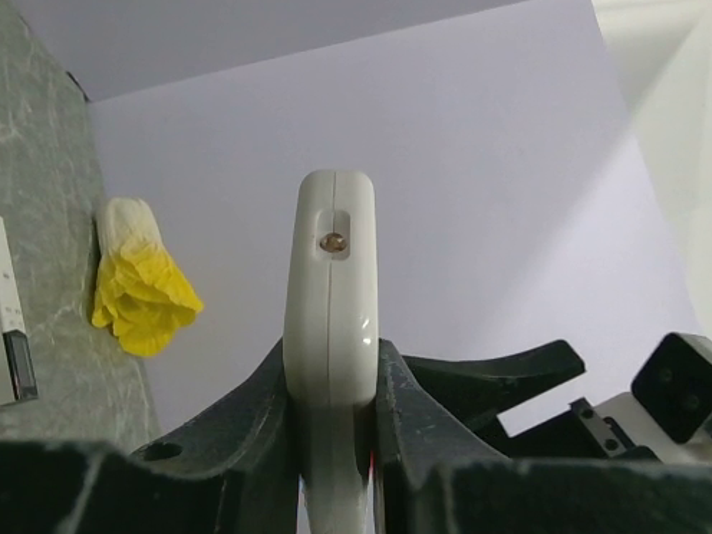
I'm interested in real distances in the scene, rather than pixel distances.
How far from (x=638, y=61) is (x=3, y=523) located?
1244 millimetres

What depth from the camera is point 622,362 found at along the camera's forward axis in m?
0.87

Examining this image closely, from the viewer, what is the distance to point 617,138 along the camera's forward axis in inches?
37.71

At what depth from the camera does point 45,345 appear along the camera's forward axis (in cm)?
51.9

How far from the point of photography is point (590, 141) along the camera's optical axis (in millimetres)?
952

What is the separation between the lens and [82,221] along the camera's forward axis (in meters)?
0.71

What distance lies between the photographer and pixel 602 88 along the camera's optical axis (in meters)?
0.97

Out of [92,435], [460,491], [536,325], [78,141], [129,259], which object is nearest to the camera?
[460,491]

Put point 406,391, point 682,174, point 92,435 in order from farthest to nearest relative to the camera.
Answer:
point 682,174
point 92,435
point 406,391

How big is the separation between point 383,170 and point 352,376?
83.9 centimetres

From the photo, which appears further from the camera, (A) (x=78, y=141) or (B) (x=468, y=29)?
(B) (x=468, y=29)

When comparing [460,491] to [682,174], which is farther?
[682,174]

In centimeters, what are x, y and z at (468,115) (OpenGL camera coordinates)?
(18.9, 25.4, -94.5)

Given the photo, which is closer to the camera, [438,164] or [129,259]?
[129,259]

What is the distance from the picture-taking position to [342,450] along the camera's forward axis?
0.250 feet

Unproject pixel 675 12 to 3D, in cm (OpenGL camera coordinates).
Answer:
(62.6, 49.9, -109.2)

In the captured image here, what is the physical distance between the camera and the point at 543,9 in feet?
3.28

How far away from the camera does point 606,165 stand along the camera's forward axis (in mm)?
945

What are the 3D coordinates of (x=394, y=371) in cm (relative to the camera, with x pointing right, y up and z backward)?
(0.8, -2.1, -11.5)

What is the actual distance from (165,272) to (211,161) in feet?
0.89

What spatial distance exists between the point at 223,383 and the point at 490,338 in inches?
16.05

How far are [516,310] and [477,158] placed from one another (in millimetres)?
258

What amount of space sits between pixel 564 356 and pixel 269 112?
0.75 meters
